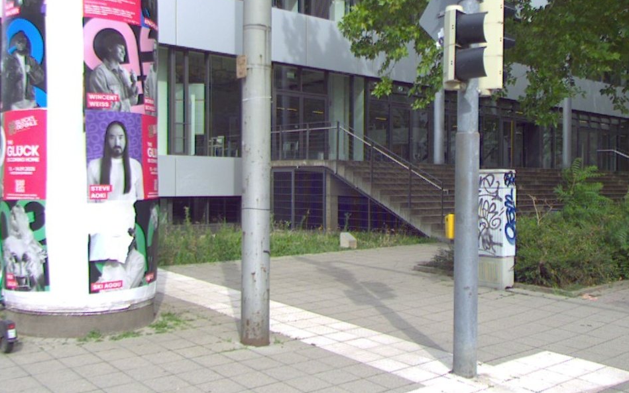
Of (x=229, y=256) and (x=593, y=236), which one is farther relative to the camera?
(x=229, y=256)

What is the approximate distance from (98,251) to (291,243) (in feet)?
25.2

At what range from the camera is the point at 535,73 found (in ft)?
39.8

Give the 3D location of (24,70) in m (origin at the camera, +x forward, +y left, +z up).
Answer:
(6.00, 2.67, 1.11)

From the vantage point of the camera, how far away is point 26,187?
608 cm

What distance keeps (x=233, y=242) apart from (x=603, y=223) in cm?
681

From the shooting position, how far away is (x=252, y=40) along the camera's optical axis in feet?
19.6

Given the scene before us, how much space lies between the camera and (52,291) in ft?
19.9

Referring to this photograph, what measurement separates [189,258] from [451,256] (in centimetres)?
425

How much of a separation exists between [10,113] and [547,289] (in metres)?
6.82

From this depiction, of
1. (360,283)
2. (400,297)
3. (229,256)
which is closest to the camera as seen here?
(400,297)

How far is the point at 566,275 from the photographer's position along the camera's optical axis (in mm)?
9135

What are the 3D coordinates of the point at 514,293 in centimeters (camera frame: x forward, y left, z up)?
(872, -264, -124)

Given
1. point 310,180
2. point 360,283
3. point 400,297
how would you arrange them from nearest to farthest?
point 400,297, point 360,283, point 310,180

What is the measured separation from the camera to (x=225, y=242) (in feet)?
43.8

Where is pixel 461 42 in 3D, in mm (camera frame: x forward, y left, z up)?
(5104, -1137, 1150)

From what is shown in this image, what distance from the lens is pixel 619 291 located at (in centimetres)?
893

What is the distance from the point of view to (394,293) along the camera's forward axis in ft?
28.1

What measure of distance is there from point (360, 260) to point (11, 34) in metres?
6.86

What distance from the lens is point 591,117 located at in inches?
1422

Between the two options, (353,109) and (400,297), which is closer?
(400,297)

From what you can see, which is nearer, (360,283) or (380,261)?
(360,283)

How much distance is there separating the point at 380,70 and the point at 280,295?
6021mm
